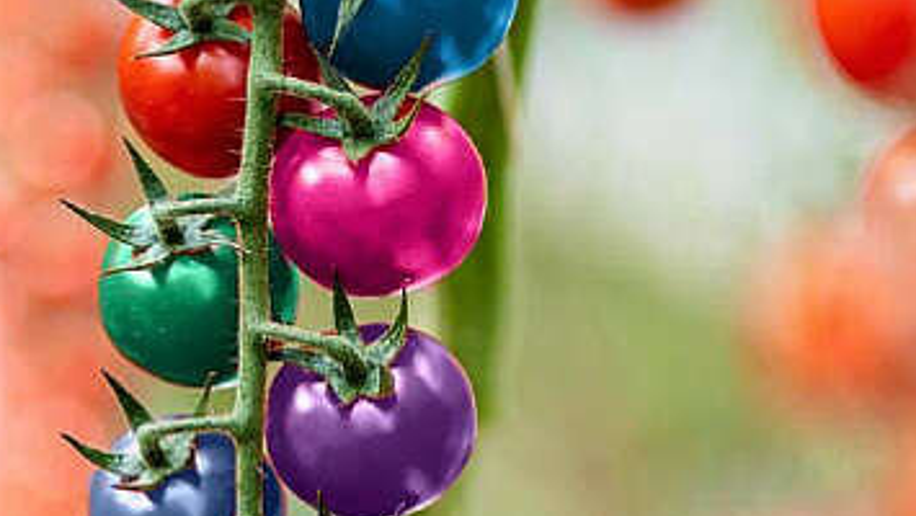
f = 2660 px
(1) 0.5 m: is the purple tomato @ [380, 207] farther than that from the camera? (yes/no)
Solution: No
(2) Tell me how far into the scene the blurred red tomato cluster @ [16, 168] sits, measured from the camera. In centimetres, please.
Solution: 72.4 cm
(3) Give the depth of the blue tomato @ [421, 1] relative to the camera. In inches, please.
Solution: 13.5 in
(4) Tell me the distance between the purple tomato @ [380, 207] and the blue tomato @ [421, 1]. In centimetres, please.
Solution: 2.7 cm
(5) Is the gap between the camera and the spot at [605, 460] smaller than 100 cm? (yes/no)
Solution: Yes
